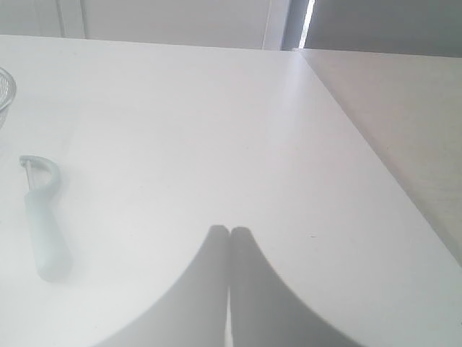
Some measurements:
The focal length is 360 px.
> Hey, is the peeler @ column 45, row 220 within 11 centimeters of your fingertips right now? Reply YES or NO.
NO
